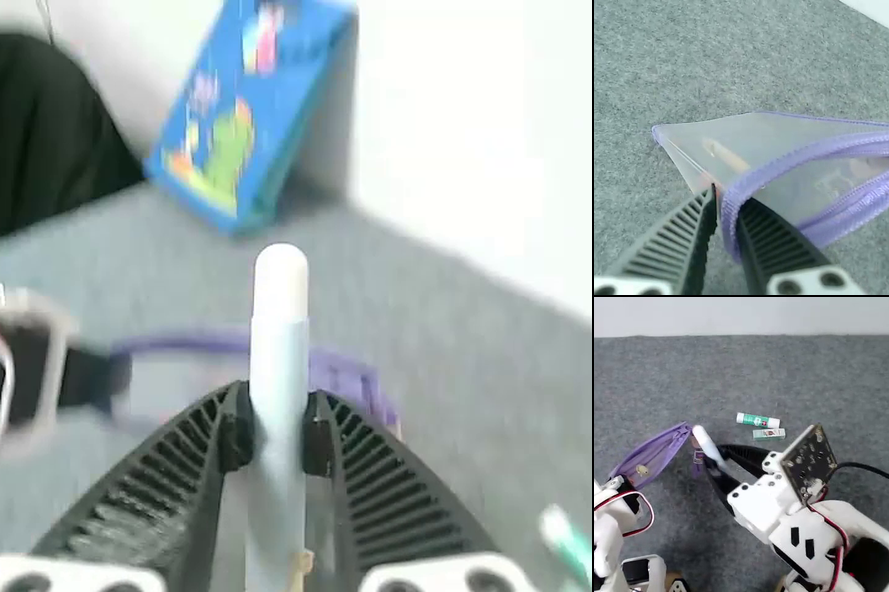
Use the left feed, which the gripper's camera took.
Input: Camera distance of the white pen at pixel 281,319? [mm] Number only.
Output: 117
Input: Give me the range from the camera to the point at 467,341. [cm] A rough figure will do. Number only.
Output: 51
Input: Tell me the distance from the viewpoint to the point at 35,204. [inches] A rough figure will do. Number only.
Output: 37
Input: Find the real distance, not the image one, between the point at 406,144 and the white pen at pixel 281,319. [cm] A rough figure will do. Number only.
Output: 52
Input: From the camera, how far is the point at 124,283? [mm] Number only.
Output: 588
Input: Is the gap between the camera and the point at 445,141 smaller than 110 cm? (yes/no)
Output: Yes
